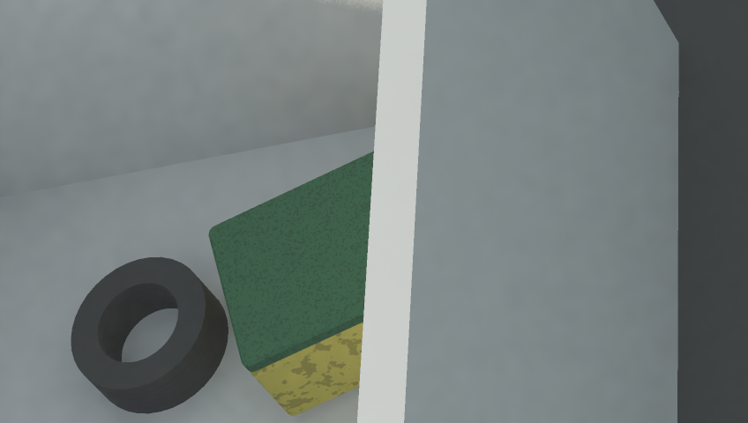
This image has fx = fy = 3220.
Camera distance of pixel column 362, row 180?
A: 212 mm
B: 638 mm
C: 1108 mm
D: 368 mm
C: 1108 mm
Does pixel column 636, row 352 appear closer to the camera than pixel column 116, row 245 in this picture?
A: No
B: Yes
B: Yes
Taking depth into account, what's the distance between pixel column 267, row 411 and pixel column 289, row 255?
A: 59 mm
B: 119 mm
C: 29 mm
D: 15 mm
A: 59 mm
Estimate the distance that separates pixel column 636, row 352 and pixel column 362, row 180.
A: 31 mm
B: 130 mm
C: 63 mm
B: 130 mm
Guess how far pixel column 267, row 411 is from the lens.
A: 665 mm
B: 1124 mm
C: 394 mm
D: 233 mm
B: 1124 mm
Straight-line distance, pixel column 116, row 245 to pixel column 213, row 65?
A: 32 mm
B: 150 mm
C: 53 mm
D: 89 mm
D: 89 mm
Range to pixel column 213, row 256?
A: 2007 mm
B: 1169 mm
B: 1169 mm
